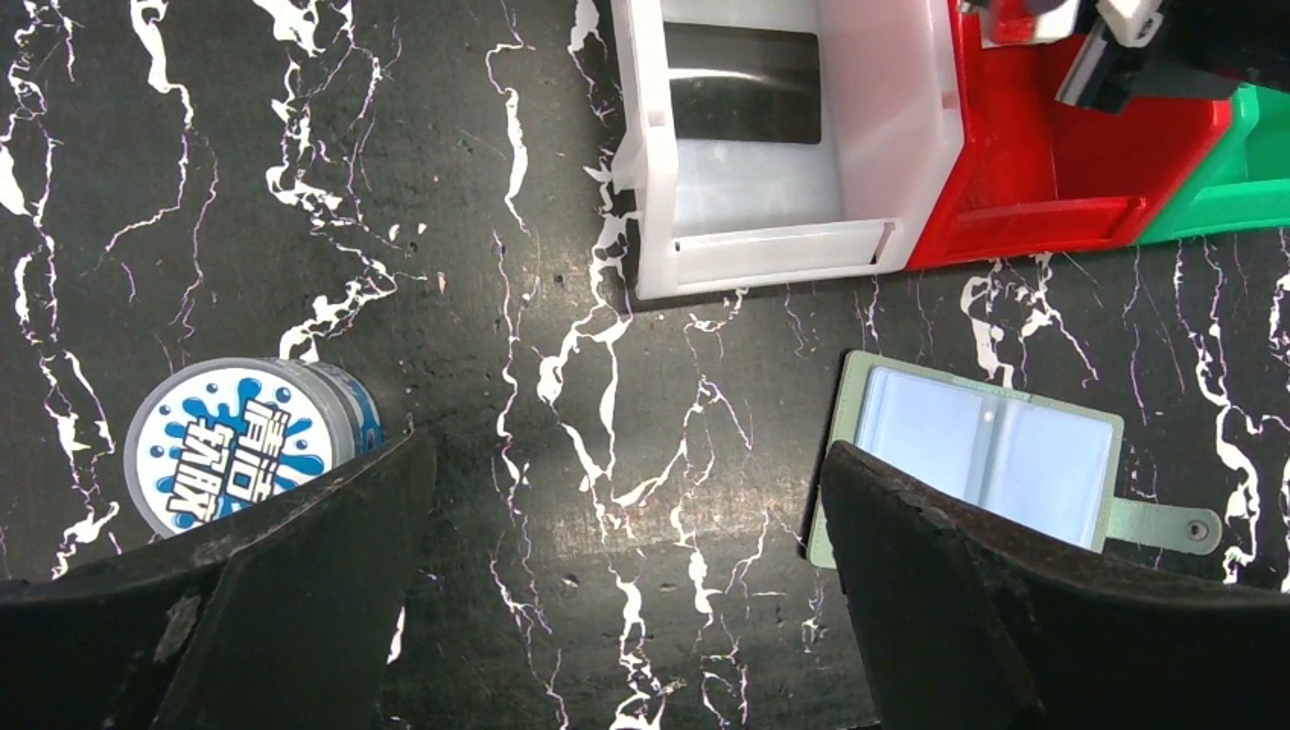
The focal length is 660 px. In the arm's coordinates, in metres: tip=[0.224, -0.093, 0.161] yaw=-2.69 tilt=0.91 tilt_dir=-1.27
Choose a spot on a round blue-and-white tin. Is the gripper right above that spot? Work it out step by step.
Round blue-and-white tin: at (248, 425)
Spot straight below the gripper: (566, 417)
Error right in the picture: about -0.107 m
Error up in the picture: about 0.001 m
Picture right, in the arm's axes = (cos(yaw), sin(yaw)) = (cos(-2.69), sin(-2.69)) = (-0.900, -0.436)
Picture up, in the arm's axes = (-sin(yaw), cos(yaw)) = (0.436, -0.900)
Move = error right * picture right + error up * picture up = -0.107 * (-0.900, -0.436) + 0.001 * (0.436, -0.900) = (0.097, 0.046) m
Target = tip + move = (0.224, -0.093) + (0.097, 0.046) = (0.321, -0.047) m
Distance to move = sqrt(0.097^2 + 0.046^2) = 0.107 m
Lined up (within 0.02 m)? 0.107 >= 0.02, so no
